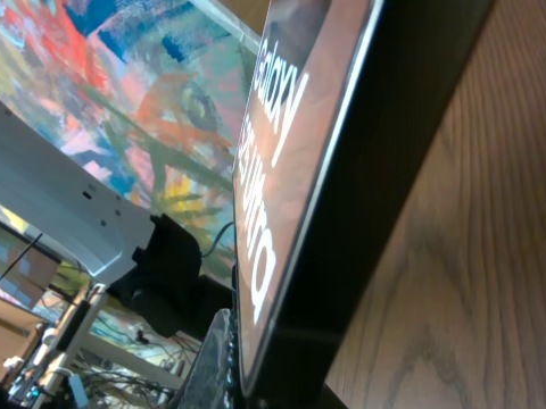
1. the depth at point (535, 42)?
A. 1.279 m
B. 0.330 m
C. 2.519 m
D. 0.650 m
B
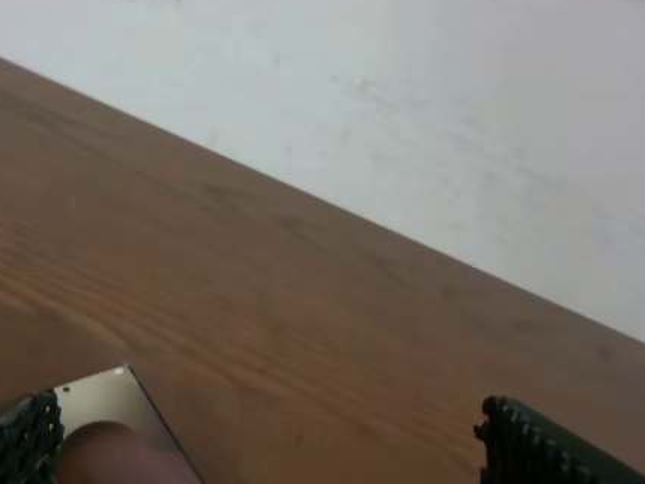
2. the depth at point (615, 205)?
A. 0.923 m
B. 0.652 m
B
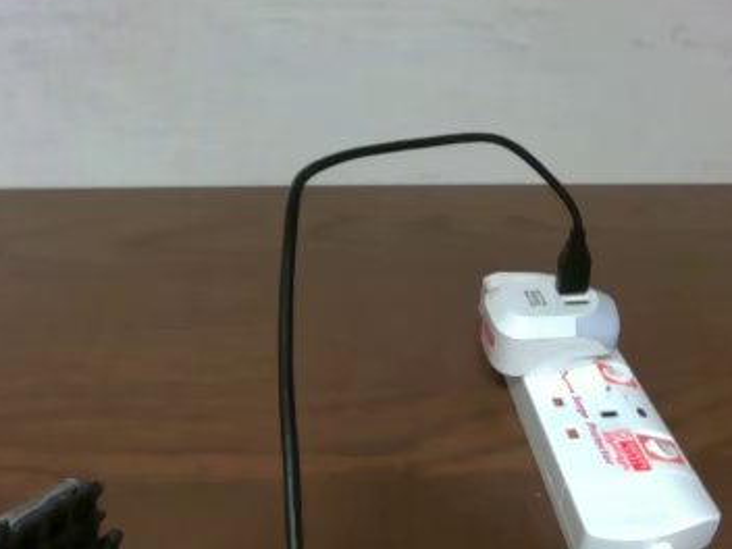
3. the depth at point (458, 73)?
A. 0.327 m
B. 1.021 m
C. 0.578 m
C
